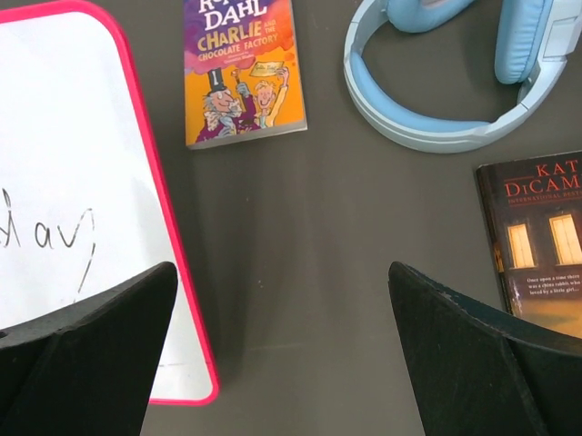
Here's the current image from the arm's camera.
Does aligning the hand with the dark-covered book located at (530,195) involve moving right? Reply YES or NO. YES
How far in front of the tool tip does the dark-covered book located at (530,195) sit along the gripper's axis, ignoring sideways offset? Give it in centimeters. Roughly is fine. approximately 13 cm
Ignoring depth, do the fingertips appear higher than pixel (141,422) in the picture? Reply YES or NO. YES
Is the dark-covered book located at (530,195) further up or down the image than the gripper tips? up
